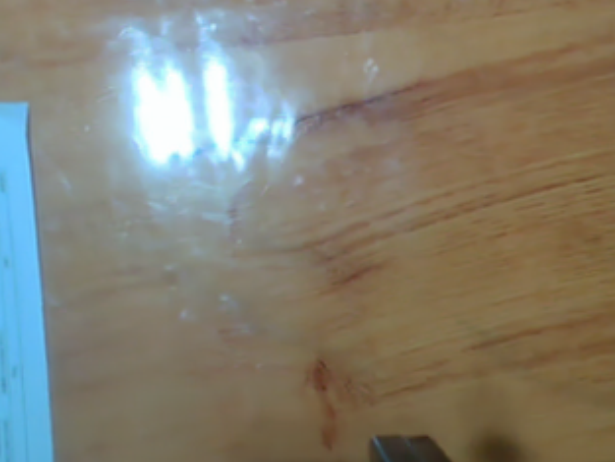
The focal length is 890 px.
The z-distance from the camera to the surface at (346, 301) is 50 cm.
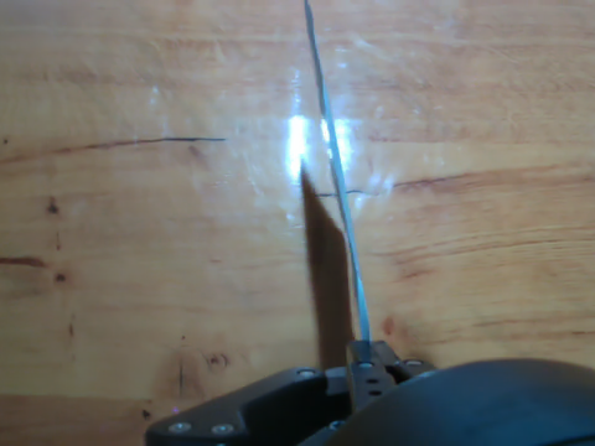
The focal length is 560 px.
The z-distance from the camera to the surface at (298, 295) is 58 cm.
